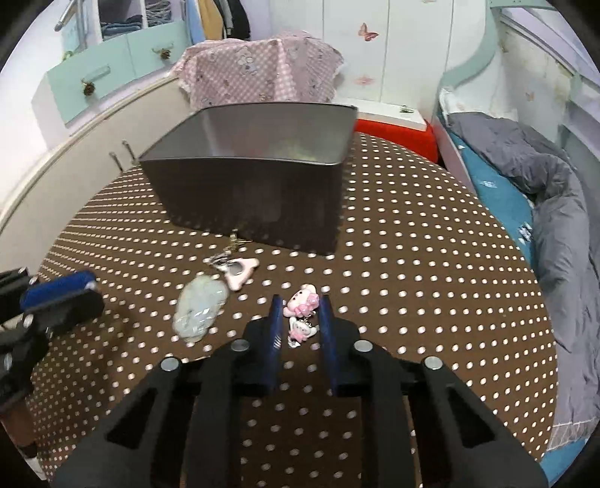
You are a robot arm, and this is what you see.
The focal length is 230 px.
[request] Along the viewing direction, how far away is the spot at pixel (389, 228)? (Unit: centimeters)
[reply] approximately 16.5 centimeters
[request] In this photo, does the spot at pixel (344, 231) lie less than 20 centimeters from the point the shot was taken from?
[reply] yep
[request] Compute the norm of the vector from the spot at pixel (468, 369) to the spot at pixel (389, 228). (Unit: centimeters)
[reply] approximately 11.6 centimeters
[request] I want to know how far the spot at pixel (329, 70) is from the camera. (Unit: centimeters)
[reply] approximately 100.8 centimeters
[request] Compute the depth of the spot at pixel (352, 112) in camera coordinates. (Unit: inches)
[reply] approximately 5.9 inches
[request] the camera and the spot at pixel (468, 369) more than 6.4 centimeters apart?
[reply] yep
